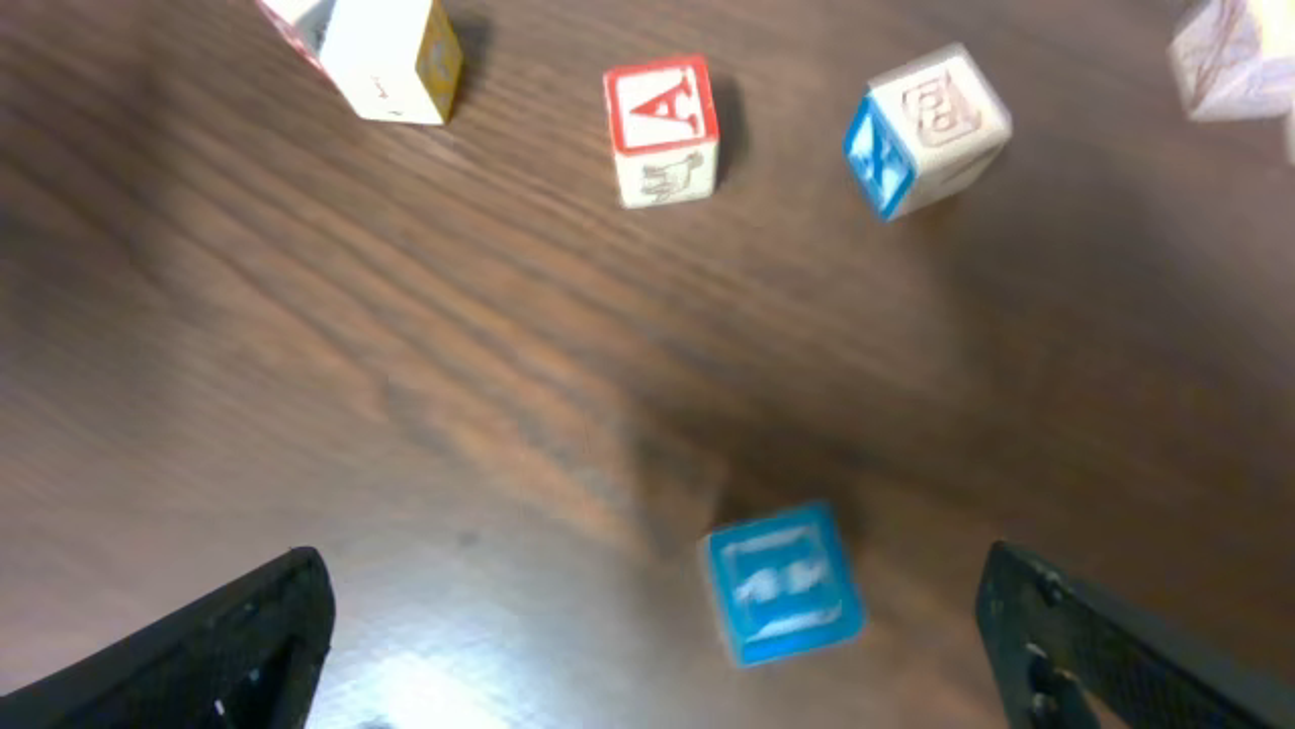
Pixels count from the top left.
<question>Set the gripper width for the blue block at (790, 600): how wide is it, in millimeters? Roughly is fine.</question>
<answer>32 mm.</answer>
<question>Estimate the distance that separates the blue block at (790, 600) and the white block at (927, 134). [millimeters] Roughly is fine.</question>
<answer>127 mm.</answer>
<question>From the camera, how far is the blue block at (790, 600), in millimeters? Roughly is fine.</question>
<answer>152 mm.</answer>
